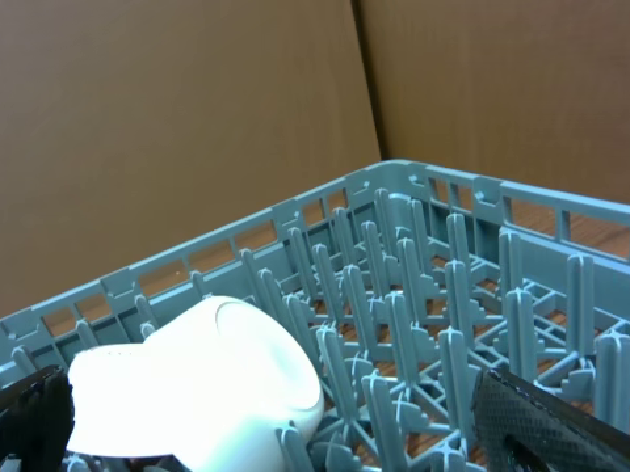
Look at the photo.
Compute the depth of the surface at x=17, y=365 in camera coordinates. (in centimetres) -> approx. 37.0 cm
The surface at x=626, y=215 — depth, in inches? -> approx. 11.6 in
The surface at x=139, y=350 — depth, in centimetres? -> approx. 26.1 cm
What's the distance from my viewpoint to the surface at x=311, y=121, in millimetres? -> approx. 664 mm
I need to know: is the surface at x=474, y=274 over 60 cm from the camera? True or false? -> false
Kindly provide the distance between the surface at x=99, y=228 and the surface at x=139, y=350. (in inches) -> approx. 13.7 in
